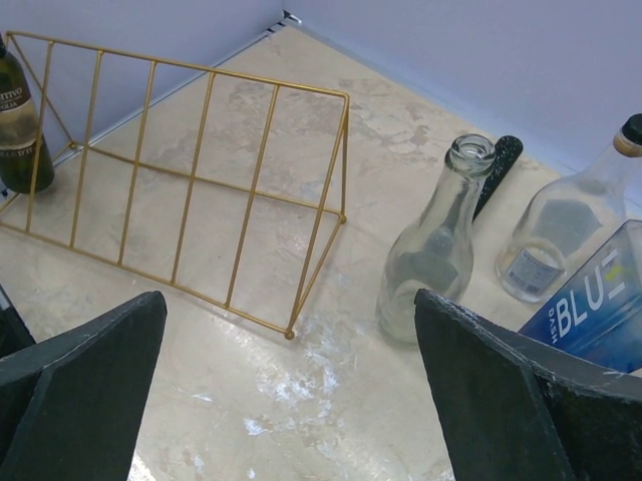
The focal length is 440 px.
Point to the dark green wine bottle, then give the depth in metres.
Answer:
(9, 120), 0.528 metres

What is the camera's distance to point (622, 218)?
17.43 inches

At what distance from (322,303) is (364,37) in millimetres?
537

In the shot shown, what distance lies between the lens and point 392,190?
2.162 feet

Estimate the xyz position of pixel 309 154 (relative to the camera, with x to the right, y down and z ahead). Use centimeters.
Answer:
(-2.0, -13.8, 70.3)

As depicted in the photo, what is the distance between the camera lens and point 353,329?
54.4 centimetres

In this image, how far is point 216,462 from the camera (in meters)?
0.463

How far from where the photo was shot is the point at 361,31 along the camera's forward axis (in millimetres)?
822

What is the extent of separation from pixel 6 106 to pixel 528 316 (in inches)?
27.55

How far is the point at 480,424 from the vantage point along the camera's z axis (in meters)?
0.090

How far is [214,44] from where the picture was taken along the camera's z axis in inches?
34.34

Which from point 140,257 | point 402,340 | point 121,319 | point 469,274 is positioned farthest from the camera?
point 140,257

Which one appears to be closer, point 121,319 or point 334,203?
point 121,319

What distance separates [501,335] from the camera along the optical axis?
0.103 metres

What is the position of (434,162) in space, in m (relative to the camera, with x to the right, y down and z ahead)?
(0.174, -0.120, 0.686)

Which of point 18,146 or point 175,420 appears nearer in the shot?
point 175,420

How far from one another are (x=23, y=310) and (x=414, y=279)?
520 millimetres

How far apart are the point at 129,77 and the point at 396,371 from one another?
0.683 m
